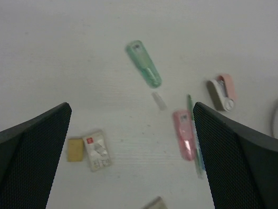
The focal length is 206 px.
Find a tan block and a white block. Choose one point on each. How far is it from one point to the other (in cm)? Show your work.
Tan block: pixel (75, 150), depth ≈ 30.0 cm
White block: pixel (96, 150), depth ≈ 30.4 cm
Difference in the image plane ≈ 3.1 cm
Depth difference = 30.4 − 30.0 = 0.4 cm
Distance = √(difference in the image plane² + depth difference²) = √(3.1² + 0.4²) = 3.1 cm
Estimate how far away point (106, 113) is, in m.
0.329
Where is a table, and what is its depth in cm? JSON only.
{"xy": [131, 106], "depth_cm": 34.0}
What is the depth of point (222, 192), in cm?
10.5
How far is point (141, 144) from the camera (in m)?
0.336
